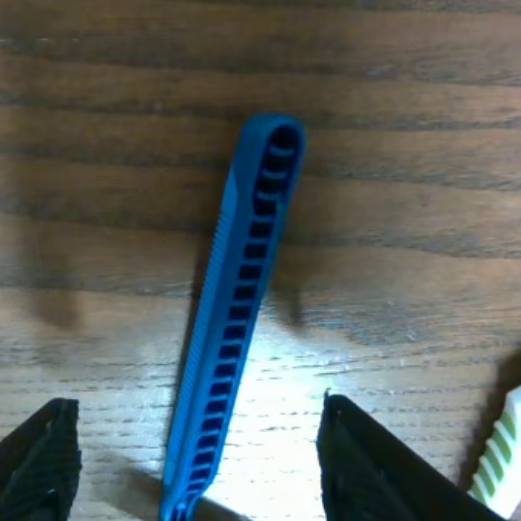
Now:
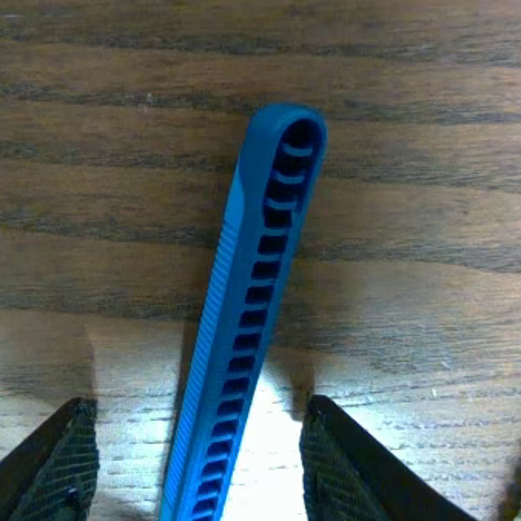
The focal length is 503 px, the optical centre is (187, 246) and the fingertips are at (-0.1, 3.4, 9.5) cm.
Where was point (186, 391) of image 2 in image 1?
[188, 358]
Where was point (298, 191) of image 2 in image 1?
[282, 185]
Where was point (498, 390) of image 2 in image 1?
[457, 360]
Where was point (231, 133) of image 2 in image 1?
[227, 137]
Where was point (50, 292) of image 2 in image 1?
[71, 272]
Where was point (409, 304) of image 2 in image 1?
[378, 284]
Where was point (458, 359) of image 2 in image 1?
[422, 333]
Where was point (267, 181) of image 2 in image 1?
[256, 176]
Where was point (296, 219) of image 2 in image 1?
[281, 208]
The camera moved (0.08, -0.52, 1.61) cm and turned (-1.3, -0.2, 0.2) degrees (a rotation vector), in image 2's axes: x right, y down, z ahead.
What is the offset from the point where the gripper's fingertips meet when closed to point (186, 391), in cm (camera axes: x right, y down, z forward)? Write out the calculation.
In image 1: (188, 358)
Lens distortion: small
Corrected for the turn = (188, 358) rotated by (1.3, 0.2, -0.2) degrees = (190, 346)
Parallax in y = 346 - 391 = -45 px
Pixels from centre = 346 - 246 = 100 px
Depth = (focal length * move down - pixels from centre * move ahead) / parallax = (503 * (-0.52) - 100 * 1.61) / (-45) = (-261.56 - 161) / (-45) = -422.56 / (-45) = 9.4 cm
Right of the camera = (x - centre x) * depth / focal length = (186 - 187) * 9.4 / 503 = 0.0 cm
Down from the camera = (y - centre y) * depth / focal length = (391 - 246) * 9.4 / 503 = 2.7 cm
From the fingertips = (right, down, depth) - fingertips = (0.0, 2.7, 9.4) - (-0.1, 3.4, 9.5) = (0.1, -0.7, -0.1) cm
Between the fingers? yes
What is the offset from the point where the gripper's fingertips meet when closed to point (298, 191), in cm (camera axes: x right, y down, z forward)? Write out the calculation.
In image 1: (282, 185)
Lens distortion: small
Corrected for the turn = (282, 185) rotated by (1.3, 0.2, -0.2) degrees = (284, 173)
Parallax in y = 173 - 191 = -18 px
Pixels from centre = 173 - 246 = -73 px
Depth = (focal length * move down - pixels from centre * move ahead) / parallax = (503 * (-0.52) - (-73) * 1.61) / (-18) = (-261.56 - (-117.53)) / (-18) = -144.03 / (-18) = 8.0 cm
Right of the camera = (x - centre x) * depth / focal length = (298 - 187) * 8.0 / 503 = 1.8 cm
Down from the camera = (y - centre y) * depth / focal length = (191 - 246) * 8.0 / 503 = -0.9 cm
From the fingertips = (right, down, depth) - fingertips = (1.8, -0.9, 8.0) - (-0.1, 3.4, 9.5) = (1.9, -4.3, -1.5) cm
Between the fingers? no
